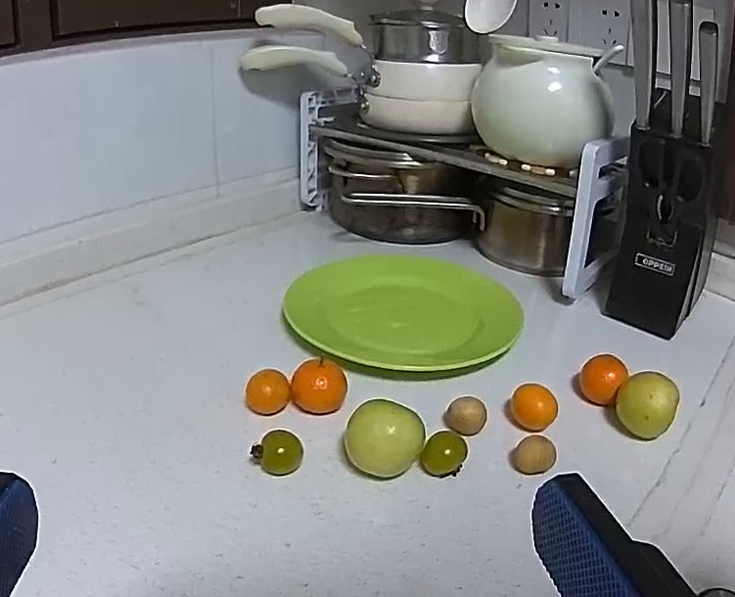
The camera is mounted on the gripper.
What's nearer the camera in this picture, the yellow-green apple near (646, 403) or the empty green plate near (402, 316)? the yellow-green apple
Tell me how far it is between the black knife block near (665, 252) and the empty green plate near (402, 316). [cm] approximately 26.6 cm
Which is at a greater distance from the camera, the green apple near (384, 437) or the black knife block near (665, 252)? the black knife block
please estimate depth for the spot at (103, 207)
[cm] approximately 62.4 cm
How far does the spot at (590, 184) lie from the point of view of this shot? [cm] approximately 53.7 cm
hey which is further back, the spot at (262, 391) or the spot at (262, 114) the spot at (262, 114)
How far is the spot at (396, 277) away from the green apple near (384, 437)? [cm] approximately 29.1 cm
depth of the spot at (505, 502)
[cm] approximately 35.8 cm
